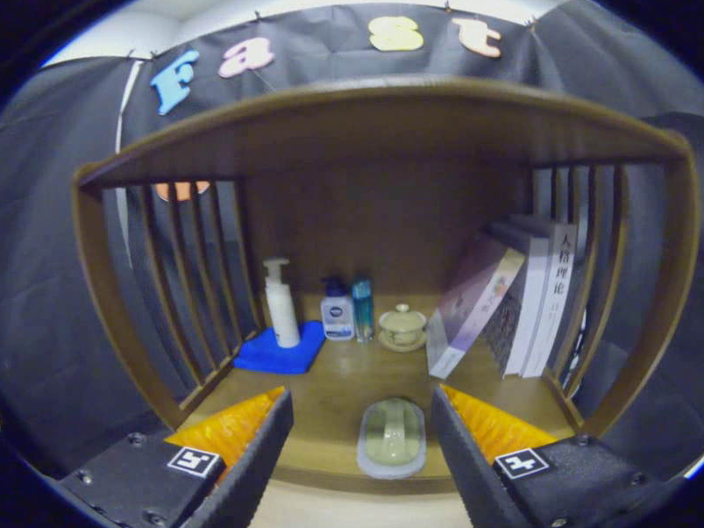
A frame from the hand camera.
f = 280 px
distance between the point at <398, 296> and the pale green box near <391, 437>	31.6 cm
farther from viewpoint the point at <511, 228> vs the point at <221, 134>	the point at <511, 228>
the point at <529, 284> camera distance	29.7 cm
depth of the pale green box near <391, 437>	22.0 cm
